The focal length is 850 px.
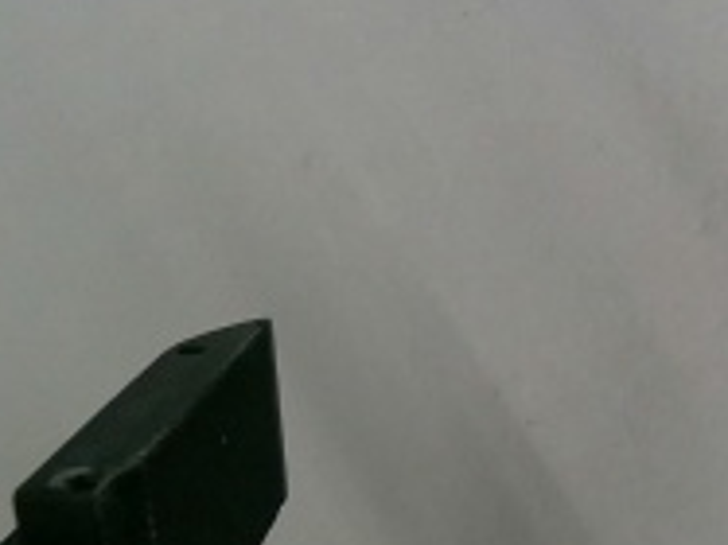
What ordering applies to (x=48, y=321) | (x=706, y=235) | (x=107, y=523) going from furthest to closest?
(x=48, y=321)
(x=706, y=235)
(x=107, y=523)

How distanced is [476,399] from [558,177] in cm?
4.5

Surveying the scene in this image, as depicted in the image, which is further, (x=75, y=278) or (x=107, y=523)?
(x=75, y=278)

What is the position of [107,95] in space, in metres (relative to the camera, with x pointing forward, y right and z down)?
(0.179, -0.049, -0.035)

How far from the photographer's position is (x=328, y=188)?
167 mm

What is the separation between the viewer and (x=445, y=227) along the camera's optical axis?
16.1 centimetres

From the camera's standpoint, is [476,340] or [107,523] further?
[476,340]

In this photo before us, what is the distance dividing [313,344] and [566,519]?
57mm

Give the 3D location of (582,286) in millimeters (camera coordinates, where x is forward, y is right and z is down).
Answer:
(154, 41, 2)

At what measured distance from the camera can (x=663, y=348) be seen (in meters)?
0.15

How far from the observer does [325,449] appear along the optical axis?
157 millimetres

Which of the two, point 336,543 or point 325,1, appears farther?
point 325,1

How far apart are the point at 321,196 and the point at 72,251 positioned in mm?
49

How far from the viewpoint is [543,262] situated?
156 millimetres

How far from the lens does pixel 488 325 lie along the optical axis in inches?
6.13

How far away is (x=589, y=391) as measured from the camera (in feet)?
0.49

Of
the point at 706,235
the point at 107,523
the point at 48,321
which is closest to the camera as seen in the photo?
the point at 107,523

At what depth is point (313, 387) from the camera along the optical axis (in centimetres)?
16.0

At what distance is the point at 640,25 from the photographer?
0.16 meters

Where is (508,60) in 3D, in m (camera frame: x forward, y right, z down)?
(0.165, 0.028, -0.041)

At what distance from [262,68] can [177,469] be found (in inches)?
4.44

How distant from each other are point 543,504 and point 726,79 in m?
0.09
